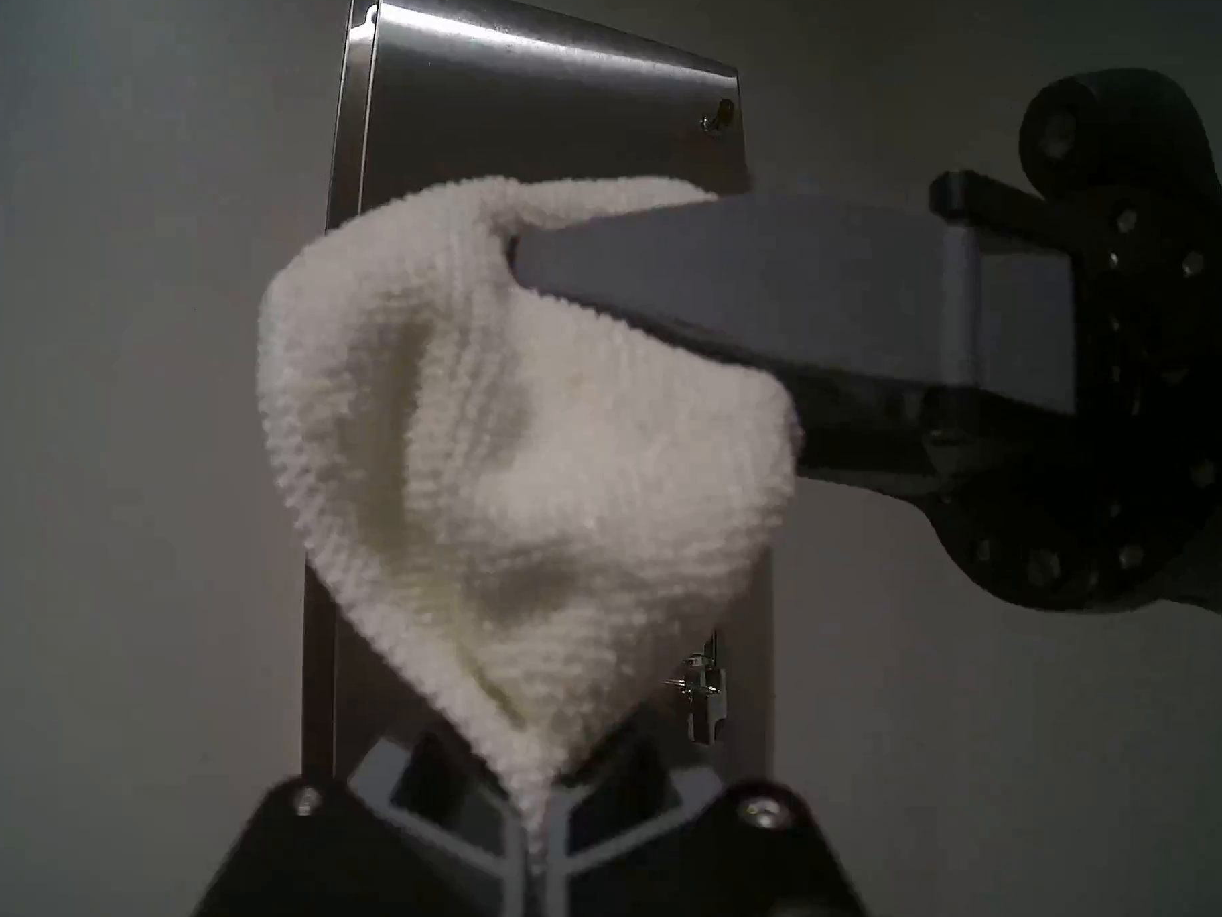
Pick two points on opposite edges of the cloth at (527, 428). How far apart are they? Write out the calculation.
Physical size ≈ 7.8 cm
Endpoints: (434, 188), (635, 704)
Size in the image = √((635 - 434)² + (704 - 188)²) = 554 px
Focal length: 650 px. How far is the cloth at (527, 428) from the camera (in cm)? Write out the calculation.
Distance from the camera = focal length × physical size / size in the image = 650 × 7.8 / 554 = 9.2 cm
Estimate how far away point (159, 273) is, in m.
0.402
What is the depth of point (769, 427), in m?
0.083
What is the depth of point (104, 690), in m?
0.368
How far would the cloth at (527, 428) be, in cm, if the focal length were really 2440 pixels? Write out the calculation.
Distance from the camera = focal length × physical size / size in the image = 2440 × 7.8 / 554 = 34.4 cm
